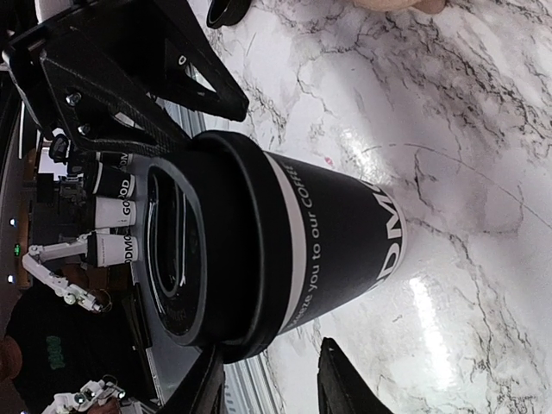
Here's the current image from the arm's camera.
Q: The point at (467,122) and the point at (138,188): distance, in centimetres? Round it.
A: roughly 69 cm
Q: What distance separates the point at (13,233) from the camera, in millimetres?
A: roughly 2695 mm
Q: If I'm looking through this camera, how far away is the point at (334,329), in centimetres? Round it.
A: roughly 19 cm
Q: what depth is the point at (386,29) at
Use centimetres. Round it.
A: roughly 16 cm
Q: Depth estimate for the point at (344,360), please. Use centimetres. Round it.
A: roughly 8 cm
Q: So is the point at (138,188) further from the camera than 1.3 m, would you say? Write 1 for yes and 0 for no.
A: 0
